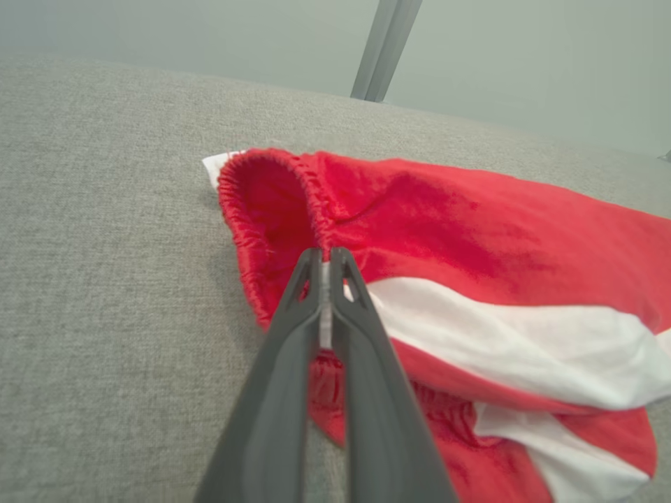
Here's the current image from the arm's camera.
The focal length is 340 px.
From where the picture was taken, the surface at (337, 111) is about 29 cm away.
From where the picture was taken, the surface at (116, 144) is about 18 cm away.
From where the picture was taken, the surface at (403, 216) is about 12 cm away.
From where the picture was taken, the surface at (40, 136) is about 17 cm away.
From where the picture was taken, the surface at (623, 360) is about 11 cm away.
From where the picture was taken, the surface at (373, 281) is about 11 cm away.
